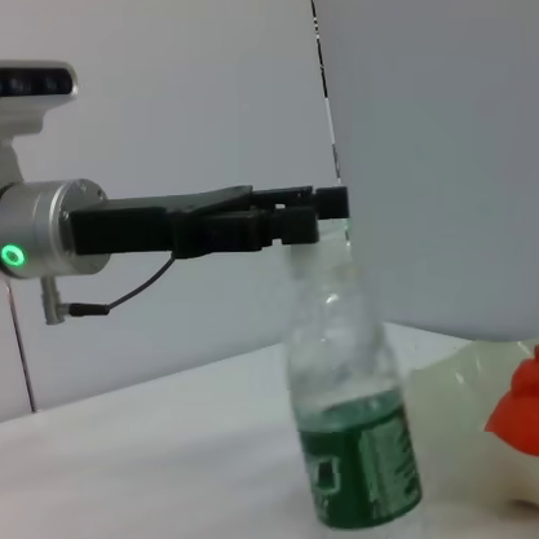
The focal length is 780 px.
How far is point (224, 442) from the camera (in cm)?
63.5
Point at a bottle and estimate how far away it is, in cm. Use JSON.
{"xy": [345, 381], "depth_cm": 39.8}
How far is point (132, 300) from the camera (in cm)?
86.9
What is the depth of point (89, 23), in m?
0.826
